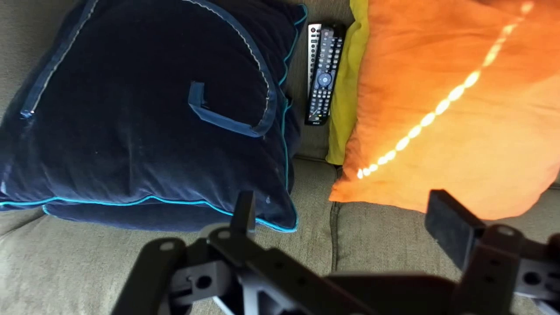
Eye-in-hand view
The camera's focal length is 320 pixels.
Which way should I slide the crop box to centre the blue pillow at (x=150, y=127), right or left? Left.
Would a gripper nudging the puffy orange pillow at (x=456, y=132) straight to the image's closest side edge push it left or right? Right.
